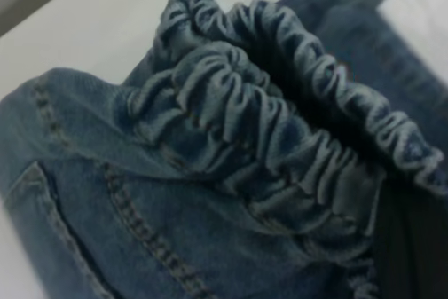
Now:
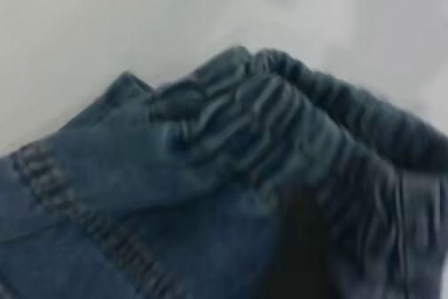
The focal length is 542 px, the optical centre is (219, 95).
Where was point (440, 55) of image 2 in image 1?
out of view
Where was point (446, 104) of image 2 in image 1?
out of view
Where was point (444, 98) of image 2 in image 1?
out of view
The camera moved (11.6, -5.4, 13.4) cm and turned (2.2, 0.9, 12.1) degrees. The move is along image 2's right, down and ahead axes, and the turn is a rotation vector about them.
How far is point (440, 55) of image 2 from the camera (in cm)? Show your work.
Match in image 1: out of view, so can't triangulate
Depth ≈ 41.9 cm
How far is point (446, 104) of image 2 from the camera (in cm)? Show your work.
Match in image 1: out of view, so can't triangulate
Depth ≈ 40.1 cm
